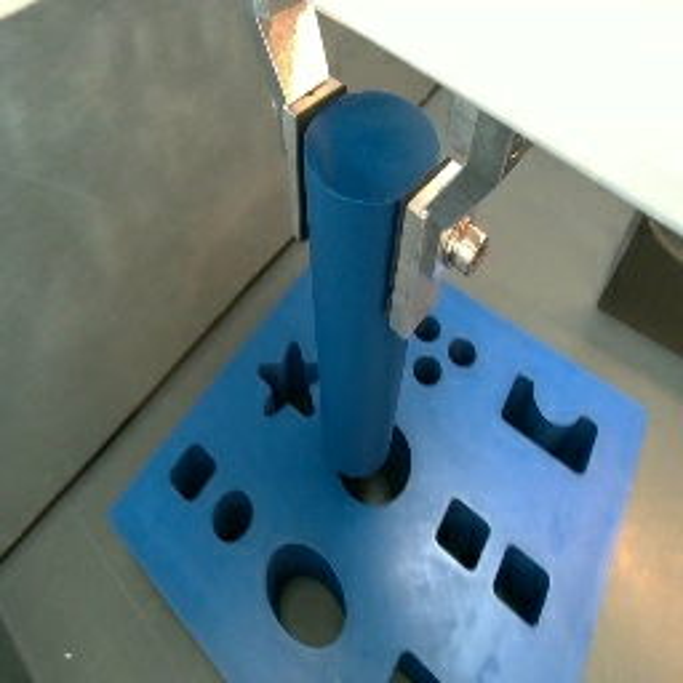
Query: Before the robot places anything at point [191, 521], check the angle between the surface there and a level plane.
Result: 1 degree.
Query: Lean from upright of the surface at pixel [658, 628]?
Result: 90 degrees.
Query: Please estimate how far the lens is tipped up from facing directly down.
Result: 38 degrees.
